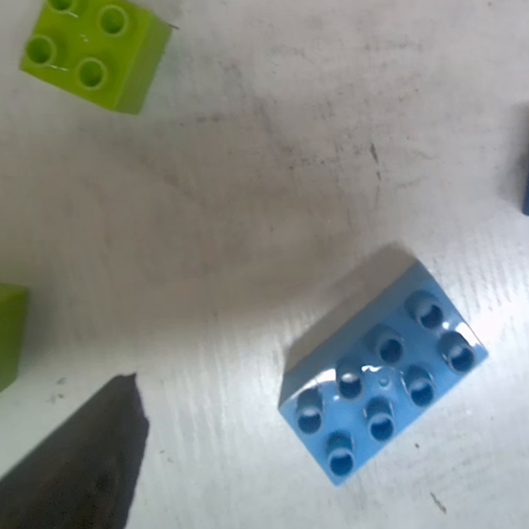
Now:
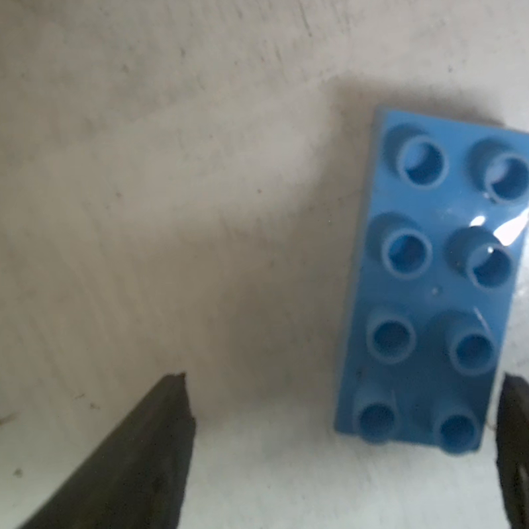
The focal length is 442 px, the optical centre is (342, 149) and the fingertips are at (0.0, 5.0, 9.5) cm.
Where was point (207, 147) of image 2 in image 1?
[277, 290]
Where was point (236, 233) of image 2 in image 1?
[285, 347]
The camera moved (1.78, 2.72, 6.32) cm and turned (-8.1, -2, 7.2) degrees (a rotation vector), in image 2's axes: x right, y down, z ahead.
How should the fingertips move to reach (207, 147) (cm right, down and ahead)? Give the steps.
In image 1: (277, 290)
Lens distortion: small
Corrected for the turn = (277, 290) rotated by (8.1, 2, -7.2) degrees = (308, 229)
Disparity in x = 308 − 207 = 101 px
Pixels from centre = 308 − 342 = -34 px
Depth = (focal length × move right − pixels from centre × move ahead) / disparity = (442 × 1.78 − (-34) × 6.32) / 101 = (786.76 − (-214.88)) / 101 = 1001.64 / 101 = 9.9 cm
Right of the camera = (x − centre x) × depth / focal length = (207 − 342) × 9.9 / 442 = -3.0 cm
Down from the camera = (y − centre y) × depth / focal length = (147 − 149) × 9.9 / 442 = 0.0 cm
Offset = (right, down, depth) − fingertips = (-3.0, 0.0, 9.9) − (0.0, 5.0, 9.5) = (-3.0, -5.0, 0.4) cm
If I closed now, would that point be between the fingertips? no
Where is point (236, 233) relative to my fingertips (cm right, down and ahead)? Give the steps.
In image 1: (285, 347)
Lens distortion: small
Corrected for the turn = (285, 347) rotated by (8.1, 2, -7.2) degrees = (323, 280)
Disparity in x = 323 − 236 = 87 px
Pixels from centre = 323 − 342 = -19 px
Depth = (focal length × move right − pixels from centre × move ahead) / disparity = (442 × 1.78 − (-19) × 6.32) / 87 = (786.76 − (-120.08)) / 87 = 906.84 / 87 = 10.4 cm
Right of the camera = (x − centre x) × depth / focal length = (236 − 342) × 10.4 / 442 = -2.5 cm
Down from the camera = (y − centre y) × depth / focal length = (233 − 149) × 10.4 / 442 = 2.0 cm
Offset = (right, down, depth) − fingertips = (-2.5, 2.0, 10.4) − (0.0, 5.0, 9.5) = (-2.5, -3.0, 0.9) cm
If I closed now, would that point be between the fingertips? no
